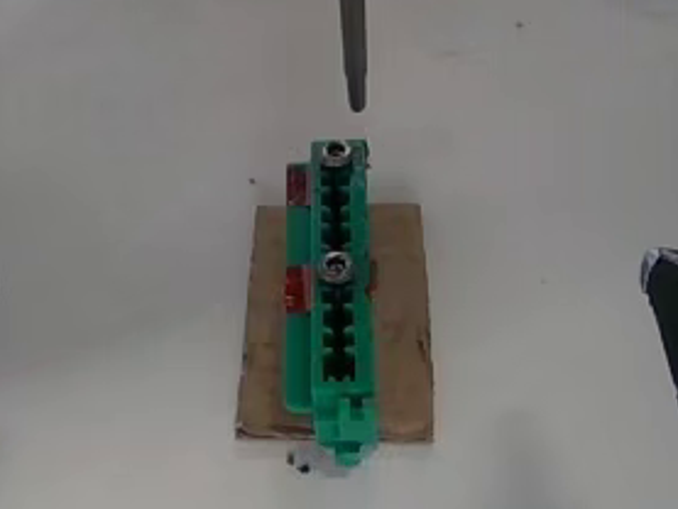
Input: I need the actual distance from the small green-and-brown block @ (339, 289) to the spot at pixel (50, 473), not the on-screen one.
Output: 49mm
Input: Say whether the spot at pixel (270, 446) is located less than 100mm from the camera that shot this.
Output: no
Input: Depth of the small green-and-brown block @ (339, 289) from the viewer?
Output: 136mm
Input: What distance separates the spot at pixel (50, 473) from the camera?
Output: 137mm
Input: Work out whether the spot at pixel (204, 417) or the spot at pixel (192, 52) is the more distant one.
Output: the spot at pixel (192, 52)
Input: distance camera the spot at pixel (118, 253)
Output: 158mm
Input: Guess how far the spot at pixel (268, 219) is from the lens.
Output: 159mm
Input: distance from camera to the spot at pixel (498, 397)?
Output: 142mm
